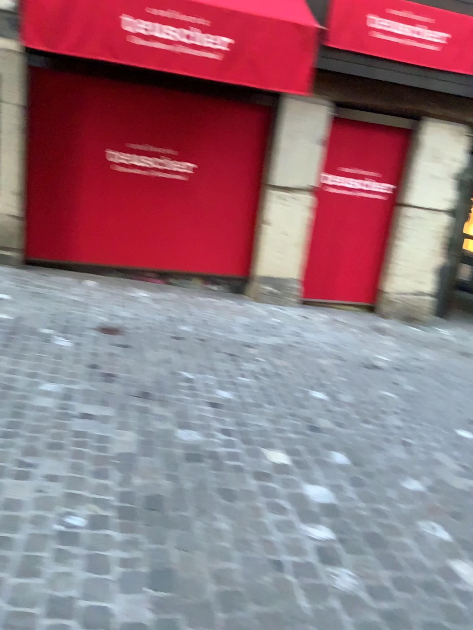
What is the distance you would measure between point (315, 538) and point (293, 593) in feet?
1.09

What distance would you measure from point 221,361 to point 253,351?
43 cm

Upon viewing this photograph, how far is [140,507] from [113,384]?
3.94 ft

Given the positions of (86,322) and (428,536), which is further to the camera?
(86,322)

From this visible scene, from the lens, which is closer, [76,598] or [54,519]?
[76,598]

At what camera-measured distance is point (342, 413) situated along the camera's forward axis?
334 cm

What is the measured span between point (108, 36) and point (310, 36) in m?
1.68

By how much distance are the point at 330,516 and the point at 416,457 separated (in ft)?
3.16

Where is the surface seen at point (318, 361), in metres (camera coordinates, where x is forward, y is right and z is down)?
(4.27, 0.67, 0.44)

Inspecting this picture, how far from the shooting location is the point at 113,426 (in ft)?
8.62

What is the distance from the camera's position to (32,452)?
2244 millimetres

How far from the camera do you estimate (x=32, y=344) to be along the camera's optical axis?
3.46 m

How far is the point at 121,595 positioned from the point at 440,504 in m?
1.61

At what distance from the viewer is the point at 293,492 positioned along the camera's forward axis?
2.35 meters

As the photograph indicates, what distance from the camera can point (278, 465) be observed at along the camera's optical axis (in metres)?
2.56

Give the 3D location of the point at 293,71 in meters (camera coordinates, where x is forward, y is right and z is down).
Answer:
(4.47, 0.49, -2.03)

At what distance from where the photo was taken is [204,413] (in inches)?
117

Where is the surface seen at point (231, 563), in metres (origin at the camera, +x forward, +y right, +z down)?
(1.82, -0.01, 0.89)

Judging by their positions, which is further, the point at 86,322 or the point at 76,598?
the point at 86,322

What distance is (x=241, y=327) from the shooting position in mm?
4824

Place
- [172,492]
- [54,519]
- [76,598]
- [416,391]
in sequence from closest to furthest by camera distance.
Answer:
[76,598], [54,519], [172,492], [416,391]

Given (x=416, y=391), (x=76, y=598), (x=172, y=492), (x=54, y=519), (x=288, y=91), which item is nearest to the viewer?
(x=76, y=598)

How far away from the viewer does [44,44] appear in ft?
13.3
